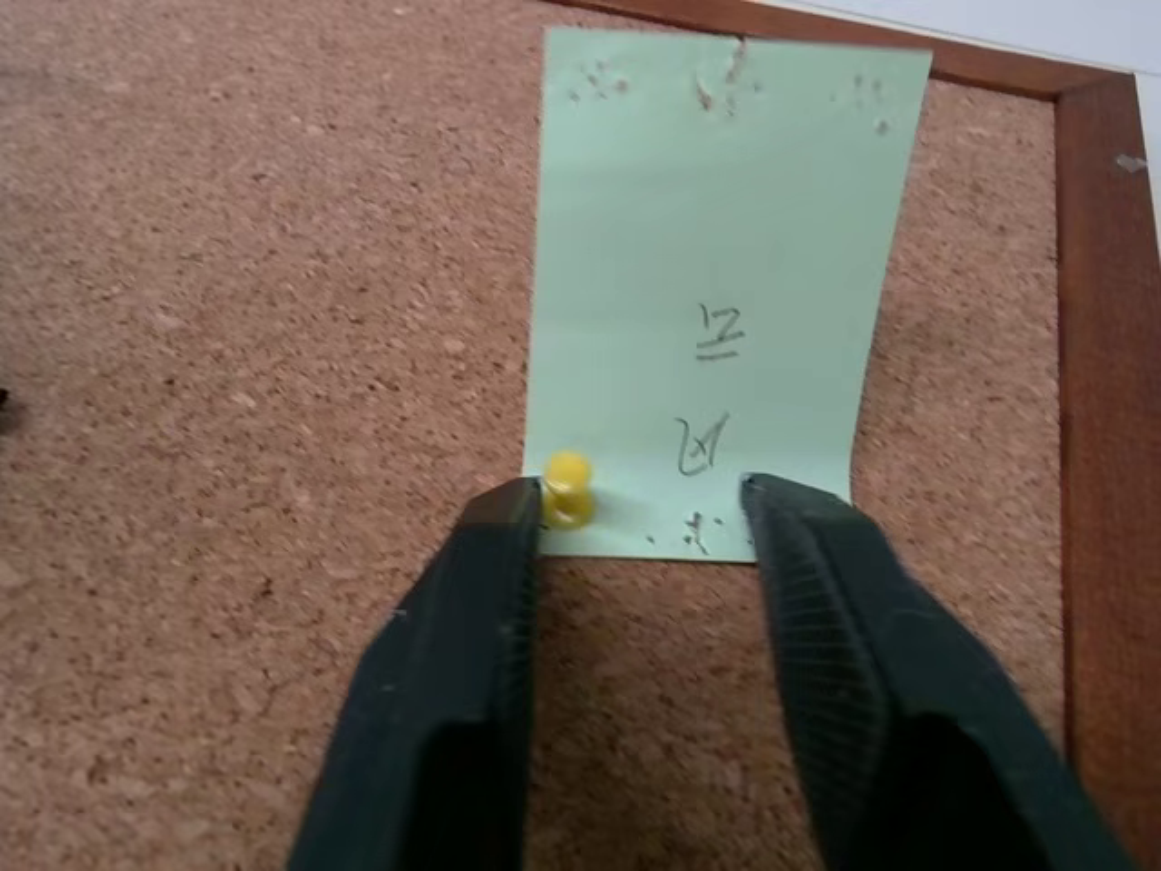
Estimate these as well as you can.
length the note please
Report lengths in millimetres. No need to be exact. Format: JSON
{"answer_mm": 71}

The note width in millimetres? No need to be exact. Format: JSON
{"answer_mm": 48}

